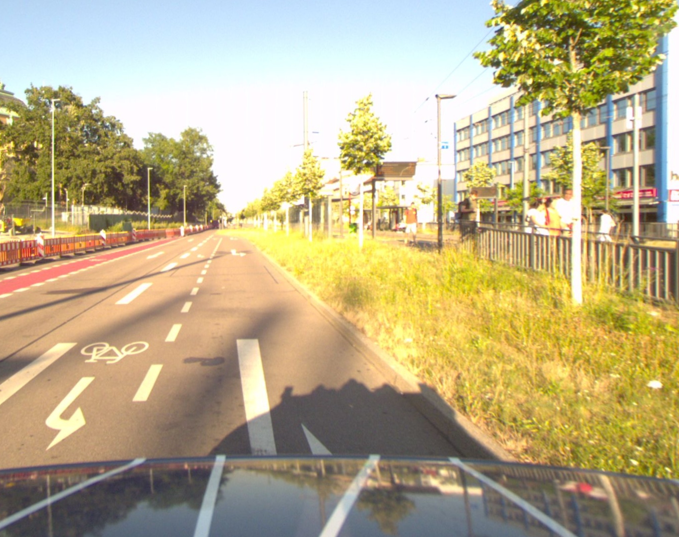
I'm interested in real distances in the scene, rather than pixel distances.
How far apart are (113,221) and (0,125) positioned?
2943 centimetres

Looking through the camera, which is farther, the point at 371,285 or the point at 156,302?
the point at 371,285

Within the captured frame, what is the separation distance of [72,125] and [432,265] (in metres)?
71.7

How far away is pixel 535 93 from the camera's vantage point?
250 inches

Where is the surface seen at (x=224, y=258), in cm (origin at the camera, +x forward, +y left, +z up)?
(1992, 525, 42)

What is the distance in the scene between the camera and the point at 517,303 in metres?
8.14

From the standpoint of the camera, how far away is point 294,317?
7.89 metres

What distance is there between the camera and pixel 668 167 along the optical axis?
46604mm

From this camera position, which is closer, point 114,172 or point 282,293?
point 282,293

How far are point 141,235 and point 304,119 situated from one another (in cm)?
2251

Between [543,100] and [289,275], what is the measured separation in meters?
7.60

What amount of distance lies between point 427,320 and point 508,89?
3.31 m

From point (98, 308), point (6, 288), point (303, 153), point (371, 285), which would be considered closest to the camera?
point (98, 308)

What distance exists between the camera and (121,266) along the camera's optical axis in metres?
16.8

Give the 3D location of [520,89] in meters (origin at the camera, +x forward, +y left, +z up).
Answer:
(6.13, -2.09, 2.20)

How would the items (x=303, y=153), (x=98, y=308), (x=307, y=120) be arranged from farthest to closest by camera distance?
(x=307, y=120) → (x=303, y=153) → (x=98, y=308)

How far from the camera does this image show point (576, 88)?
633 centimetres

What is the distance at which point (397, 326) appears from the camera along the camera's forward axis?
22.2 feet

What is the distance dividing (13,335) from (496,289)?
8.19 meters

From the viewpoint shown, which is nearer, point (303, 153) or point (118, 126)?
point (303, 153)

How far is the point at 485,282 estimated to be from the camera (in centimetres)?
964

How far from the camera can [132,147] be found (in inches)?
2492

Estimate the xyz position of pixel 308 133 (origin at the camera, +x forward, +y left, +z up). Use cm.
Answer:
(2915, 217, 868)
